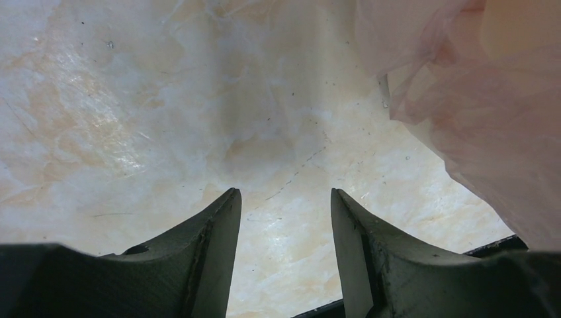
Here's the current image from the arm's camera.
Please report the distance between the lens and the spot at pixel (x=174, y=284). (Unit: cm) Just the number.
6.4
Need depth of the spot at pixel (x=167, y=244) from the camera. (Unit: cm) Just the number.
8.0
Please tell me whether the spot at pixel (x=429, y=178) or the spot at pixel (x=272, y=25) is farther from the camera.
spot at pixel (x=429, y=178)
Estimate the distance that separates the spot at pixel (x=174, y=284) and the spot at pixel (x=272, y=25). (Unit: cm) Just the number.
11.3
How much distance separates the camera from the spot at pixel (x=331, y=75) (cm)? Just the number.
15.0
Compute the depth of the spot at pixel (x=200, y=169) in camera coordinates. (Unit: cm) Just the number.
15.9
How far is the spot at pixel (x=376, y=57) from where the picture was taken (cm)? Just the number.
14.7
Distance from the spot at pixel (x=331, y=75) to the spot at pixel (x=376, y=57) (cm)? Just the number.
2.5
